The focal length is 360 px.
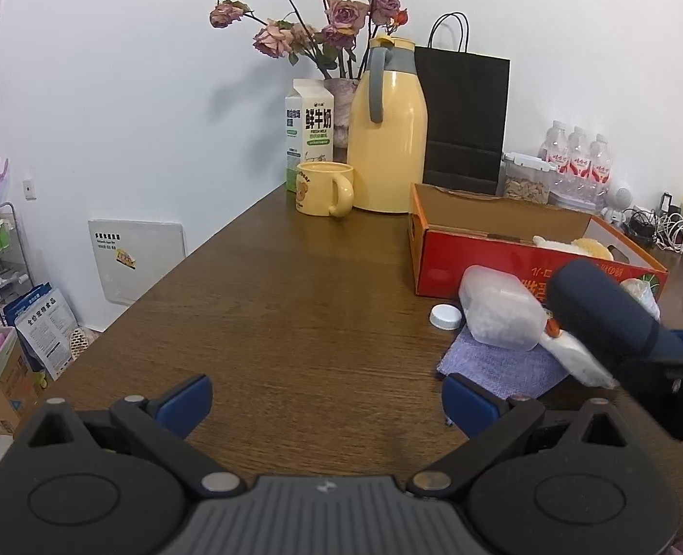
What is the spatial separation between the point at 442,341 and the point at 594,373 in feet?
0.44

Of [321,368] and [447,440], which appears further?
[321,368]

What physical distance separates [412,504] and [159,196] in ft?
3.65

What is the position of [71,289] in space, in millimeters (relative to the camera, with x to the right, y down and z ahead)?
(-1151, 44, 1231)

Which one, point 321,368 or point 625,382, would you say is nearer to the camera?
point 625,382

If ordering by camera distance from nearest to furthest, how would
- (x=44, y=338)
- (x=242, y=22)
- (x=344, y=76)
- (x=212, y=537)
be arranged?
1. (x=212, y=537)
2. (x=344, y=76)
3. (x=242, y=22)
4. (x=44, y=338)

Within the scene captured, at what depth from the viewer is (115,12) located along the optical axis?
0.71 metres

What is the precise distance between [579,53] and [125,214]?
1386 millimetres

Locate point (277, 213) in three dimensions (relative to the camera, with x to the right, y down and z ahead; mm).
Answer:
(-106, -106, 589)

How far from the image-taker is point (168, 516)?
4.4cm

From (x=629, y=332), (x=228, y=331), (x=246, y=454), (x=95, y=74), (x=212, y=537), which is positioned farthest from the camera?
(x=95, y=74)

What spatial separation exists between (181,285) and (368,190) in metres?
0.36

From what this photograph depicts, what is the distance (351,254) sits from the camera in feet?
1.50

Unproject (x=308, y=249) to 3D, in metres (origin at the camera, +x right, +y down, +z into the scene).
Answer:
(-0.043, -0.036, 0.464)

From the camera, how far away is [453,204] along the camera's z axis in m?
0.54

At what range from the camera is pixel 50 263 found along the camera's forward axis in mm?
1197

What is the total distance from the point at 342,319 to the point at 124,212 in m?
1.02

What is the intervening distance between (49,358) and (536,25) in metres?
1.92

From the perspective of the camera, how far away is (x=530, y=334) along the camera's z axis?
0.867ft

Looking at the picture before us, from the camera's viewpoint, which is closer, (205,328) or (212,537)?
(212,537)

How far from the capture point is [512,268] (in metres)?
0.34

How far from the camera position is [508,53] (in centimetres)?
65.7

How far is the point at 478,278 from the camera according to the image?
12.17 inches
